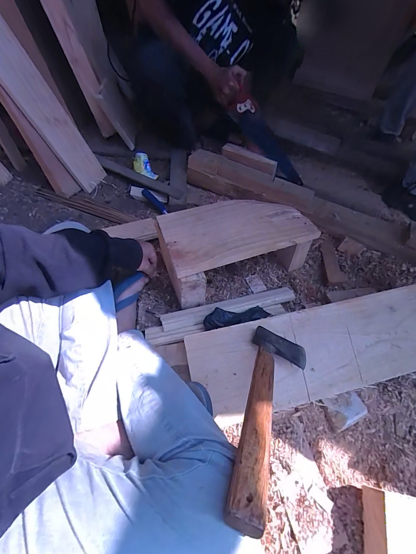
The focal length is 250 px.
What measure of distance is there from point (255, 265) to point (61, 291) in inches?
18.69

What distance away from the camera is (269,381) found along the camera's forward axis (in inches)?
15.86

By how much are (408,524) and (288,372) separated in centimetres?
26.1

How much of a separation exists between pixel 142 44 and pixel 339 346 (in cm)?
112.3

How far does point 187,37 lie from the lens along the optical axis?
2.557 ft

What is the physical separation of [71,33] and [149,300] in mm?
936

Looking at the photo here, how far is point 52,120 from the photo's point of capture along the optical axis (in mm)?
777

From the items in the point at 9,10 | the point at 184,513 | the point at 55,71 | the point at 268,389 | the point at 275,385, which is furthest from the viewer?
the point at 55,71

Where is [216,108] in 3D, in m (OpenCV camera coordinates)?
(0.035, -0.635, 0.979)

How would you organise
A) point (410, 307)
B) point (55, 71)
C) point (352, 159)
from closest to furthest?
point (410, 307) < point (55, 71) < point (352, 159)

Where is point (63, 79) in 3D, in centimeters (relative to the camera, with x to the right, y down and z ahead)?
(-48.0, -65.7, 88.1)

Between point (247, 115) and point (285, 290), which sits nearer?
point (285, 290)

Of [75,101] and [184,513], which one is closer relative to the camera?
[184,513]

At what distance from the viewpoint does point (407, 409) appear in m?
0.49

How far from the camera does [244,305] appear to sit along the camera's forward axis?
613mm

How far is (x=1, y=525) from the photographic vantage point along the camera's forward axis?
27.1 cm

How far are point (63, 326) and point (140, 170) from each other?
0.67 meters

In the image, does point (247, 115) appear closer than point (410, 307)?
No

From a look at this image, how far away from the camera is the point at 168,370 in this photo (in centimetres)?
48.8

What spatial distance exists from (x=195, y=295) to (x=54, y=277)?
0.28m

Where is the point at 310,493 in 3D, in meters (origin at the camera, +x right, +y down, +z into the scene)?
(0.174, 0.367, 0.416)

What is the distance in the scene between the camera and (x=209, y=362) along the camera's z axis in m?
0.51

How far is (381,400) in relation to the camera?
1.646 ft
